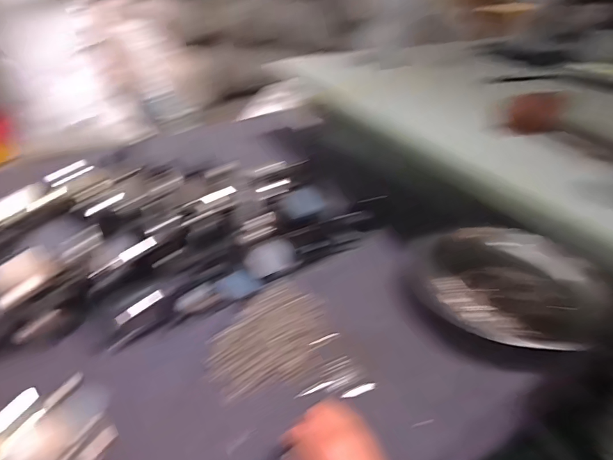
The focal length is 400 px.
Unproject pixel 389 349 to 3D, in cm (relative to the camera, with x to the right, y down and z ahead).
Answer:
(11.1, 16.2, 54.1)

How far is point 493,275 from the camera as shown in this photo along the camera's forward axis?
64.7cm

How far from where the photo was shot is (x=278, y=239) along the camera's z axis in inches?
25.14

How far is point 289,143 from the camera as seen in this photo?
3.938ft

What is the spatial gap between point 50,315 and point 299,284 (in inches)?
13.12

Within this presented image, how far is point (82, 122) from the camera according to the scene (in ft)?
6.414

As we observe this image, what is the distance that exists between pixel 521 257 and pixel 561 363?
0.189 m

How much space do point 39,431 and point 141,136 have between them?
177.6 cm

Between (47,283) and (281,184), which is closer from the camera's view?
(47,283)

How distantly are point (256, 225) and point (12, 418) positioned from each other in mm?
392

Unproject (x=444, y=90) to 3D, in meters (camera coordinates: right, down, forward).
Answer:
(0.259, -0.261, 0.784)

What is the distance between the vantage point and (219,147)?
4.426 feet

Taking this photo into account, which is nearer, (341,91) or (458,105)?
(458,105)

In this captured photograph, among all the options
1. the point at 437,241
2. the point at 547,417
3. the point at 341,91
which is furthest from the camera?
the point at 341,91

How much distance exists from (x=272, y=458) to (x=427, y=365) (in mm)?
239

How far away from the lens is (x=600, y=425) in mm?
668

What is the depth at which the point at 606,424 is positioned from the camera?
0.660 m

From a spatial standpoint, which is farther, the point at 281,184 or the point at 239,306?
the point at 281,184

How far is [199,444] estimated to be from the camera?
1.369 feet

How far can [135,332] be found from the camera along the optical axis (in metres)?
0.517

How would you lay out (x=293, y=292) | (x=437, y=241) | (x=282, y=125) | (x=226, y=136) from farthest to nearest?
(x=226, y=136) → (x=282, y=125) → (x=437, y=241) → (x=293, y=292)

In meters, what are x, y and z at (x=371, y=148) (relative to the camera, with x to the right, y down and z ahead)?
(0.158, -0.198, 1.006)

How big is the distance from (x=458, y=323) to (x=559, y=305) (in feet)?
0.503
